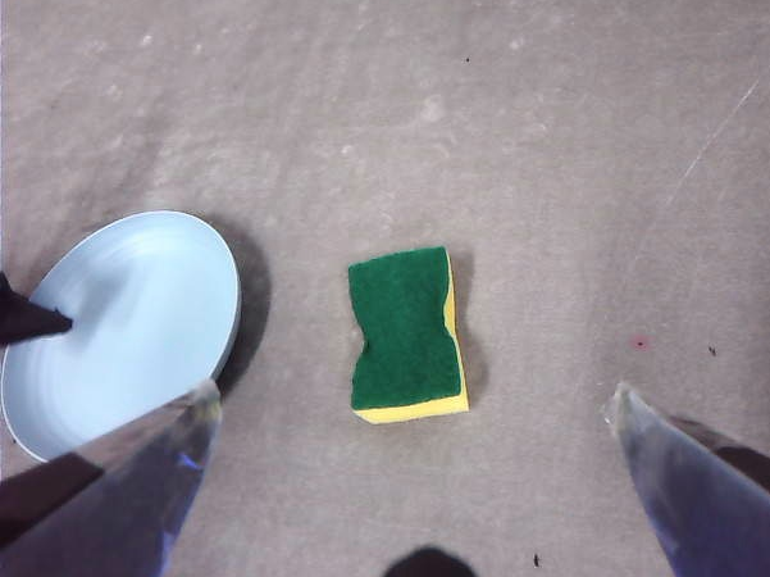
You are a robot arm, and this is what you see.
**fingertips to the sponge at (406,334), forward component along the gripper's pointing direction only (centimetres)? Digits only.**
19.7

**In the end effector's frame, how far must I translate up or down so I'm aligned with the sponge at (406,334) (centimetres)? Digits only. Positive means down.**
7.7

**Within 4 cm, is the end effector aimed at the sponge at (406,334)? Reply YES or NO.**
NO

